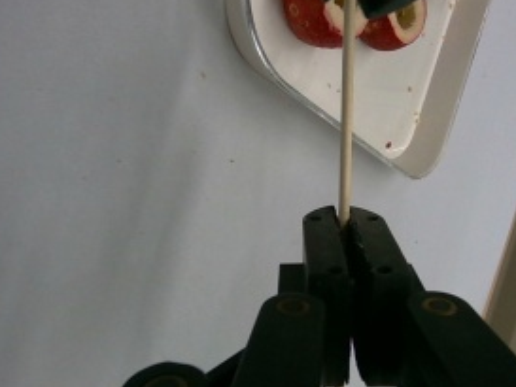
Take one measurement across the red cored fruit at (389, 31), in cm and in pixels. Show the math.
Real span ≈ 2.8 cm
Opposite edges: (367, 42), (427, 15)
Span in pixels = √((427 - 367)² + (42 - 15)²) = 66 px
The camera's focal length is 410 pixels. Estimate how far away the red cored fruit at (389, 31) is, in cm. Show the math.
Distance = focal length × real span / span in pixels = 410 × 2.8 / 66 = 17.4 cm
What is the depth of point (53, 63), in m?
0.098
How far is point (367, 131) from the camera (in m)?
0.194
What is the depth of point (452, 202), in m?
0.295
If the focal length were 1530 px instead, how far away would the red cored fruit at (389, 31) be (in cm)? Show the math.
Distance = focal length × real span / span in pixels = 1530 × 2.8 / 66 = 64.9 cm
